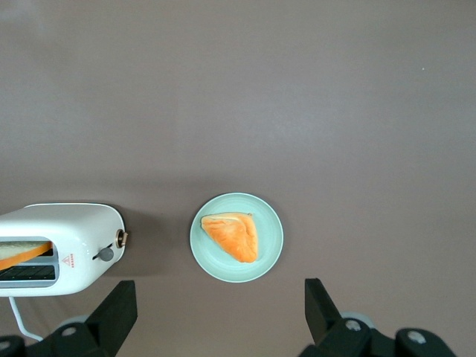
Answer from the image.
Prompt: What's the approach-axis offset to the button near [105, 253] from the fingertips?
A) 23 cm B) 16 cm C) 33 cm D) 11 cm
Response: C)

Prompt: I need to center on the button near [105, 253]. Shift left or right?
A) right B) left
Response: B)

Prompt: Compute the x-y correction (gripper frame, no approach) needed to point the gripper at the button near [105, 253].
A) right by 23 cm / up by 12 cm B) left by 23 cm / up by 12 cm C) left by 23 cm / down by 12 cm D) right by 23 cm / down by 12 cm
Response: C)

